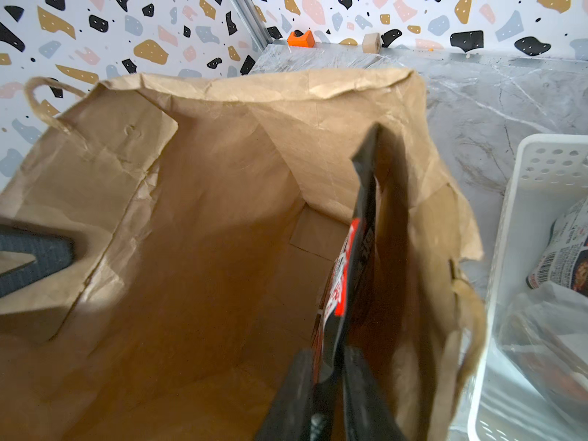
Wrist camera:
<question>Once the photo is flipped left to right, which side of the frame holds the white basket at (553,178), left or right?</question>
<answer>left</answer>
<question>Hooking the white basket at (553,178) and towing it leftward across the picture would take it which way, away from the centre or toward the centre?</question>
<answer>toward the centre</answer>
